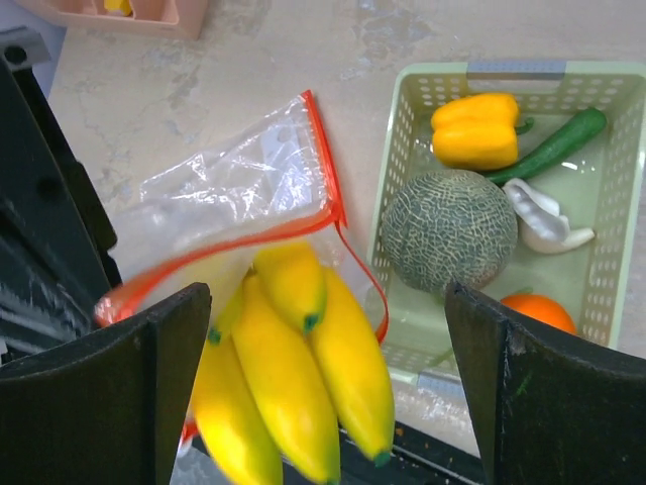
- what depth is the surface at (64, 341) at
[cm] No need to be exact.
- 13 cm
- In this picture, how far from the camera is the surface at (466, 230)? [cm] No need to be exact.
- 31 cm
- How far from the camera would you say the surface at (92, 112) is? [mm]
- 639 mm
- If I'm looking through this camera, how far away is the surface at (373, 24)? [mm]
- 480 mm
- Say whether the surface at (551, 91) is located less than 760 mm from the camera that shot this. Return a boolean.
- true
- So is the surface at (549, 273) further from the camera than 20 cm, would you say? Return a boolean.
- true
